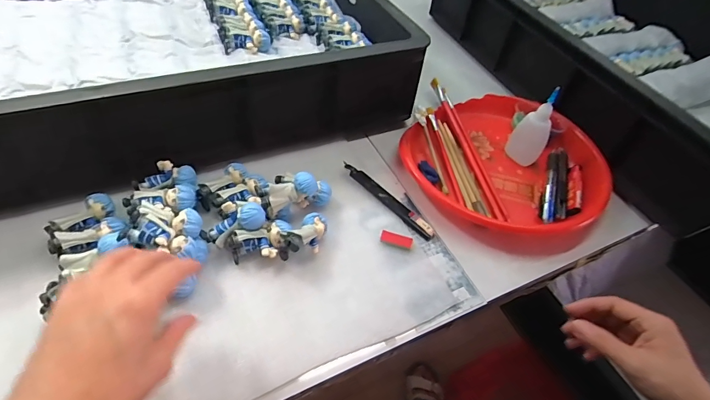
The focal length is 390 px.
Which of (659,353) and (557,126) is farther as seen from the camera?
(557,126)

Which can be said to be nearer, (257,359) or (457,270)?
(257,359)

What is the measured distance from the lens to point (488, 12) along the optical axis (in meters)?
0.62

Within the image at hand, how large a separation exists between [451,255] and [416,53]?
0.827 ft

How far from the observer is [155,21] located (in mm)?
569

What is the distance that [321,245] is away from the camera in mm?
411

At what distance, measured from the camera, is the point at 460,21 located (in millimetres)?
691

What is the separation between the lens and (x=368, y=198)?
45.5 centimetres

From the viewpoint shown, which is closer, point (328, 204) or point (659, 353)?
point (659, 353)

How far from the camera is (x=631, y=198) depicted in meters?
0.49

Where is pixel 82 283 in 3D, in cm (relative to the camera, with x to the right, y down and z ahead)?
(-16.4, 5.0, 23.5)

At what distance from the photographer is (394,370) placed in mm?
1006

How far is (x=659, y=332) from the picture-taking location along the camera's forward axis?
13.37 inches

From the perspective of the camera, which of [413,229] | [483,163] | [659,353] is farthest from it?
[483,163]

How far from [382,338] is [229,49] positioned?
0.42 metres

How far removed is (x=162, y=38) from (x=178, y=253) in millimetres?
357

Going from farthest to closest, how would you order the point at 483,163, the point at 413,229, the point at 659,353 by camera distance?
the point at 483,163 > the point at 413,229 > the point at 659,353

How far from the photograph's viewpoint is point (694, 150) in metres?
0.41

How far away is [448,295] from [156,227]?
0.28 meters

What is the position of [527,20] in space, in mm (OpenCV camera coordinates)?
(245, -255, 554)

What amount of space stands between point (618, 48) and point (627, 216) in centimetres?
34.3

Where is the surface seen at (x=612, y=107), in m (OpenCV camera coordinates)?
(0.324, -0.116, 0.490)

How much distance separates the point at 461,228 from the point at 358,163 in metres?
0.15
